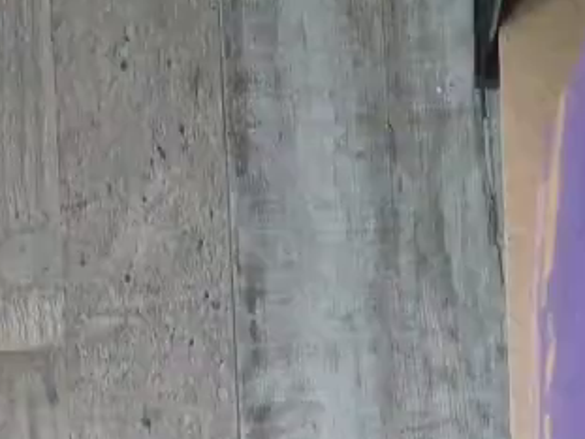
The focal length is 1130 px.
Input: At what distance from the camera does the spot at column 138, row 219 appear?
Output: 38.9 centimetres
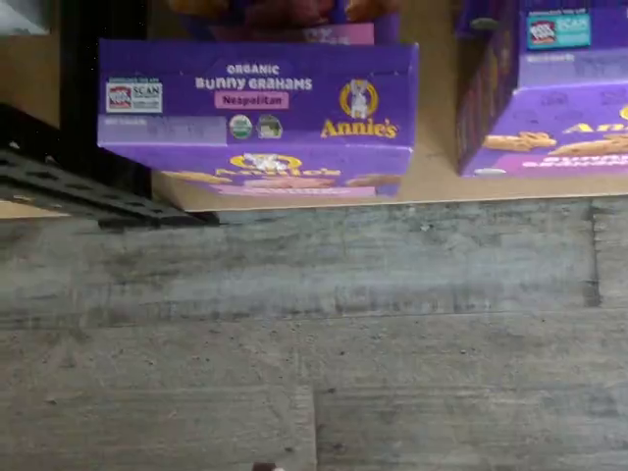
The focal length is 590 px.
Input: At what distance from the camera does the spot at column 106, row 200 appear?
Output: 38.8 centimetres
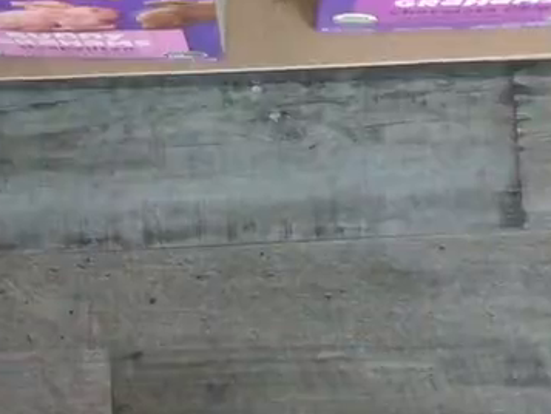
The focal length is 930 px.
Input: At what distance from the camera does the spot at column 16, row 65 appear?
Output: 47.4 centimetres
